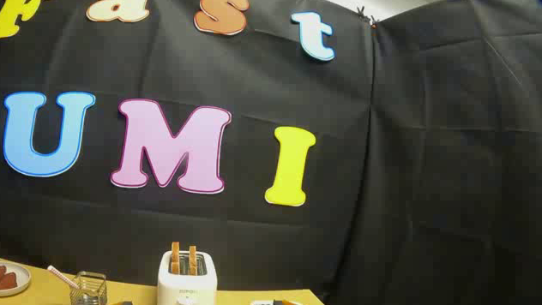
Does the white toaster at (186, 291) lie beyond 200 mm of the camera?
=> Yes
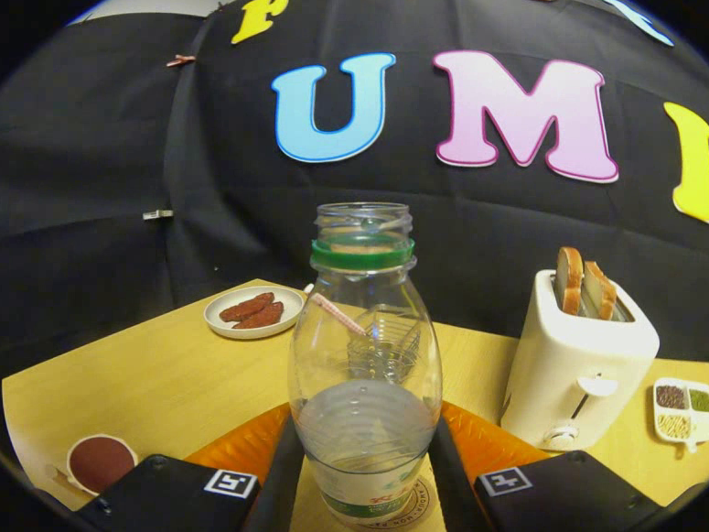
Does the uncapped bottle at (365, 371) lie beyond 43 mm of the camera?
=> Yes
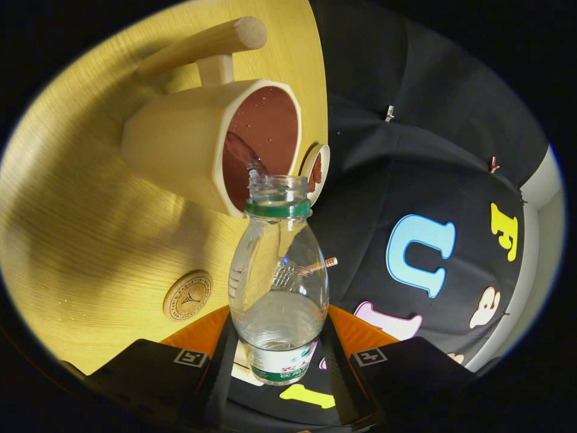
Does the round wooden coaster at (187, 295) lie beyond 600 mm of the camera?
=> No
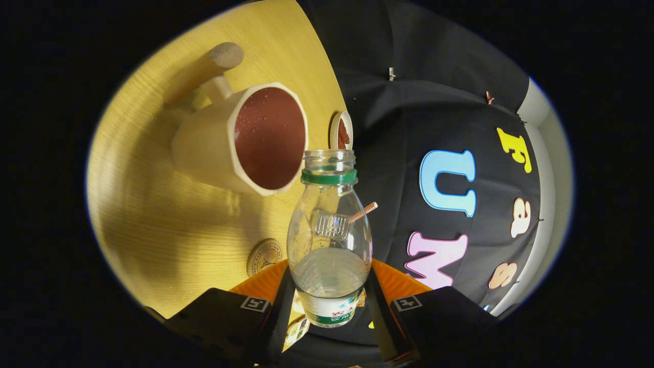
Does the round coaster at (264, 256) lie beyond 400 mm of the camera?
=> No
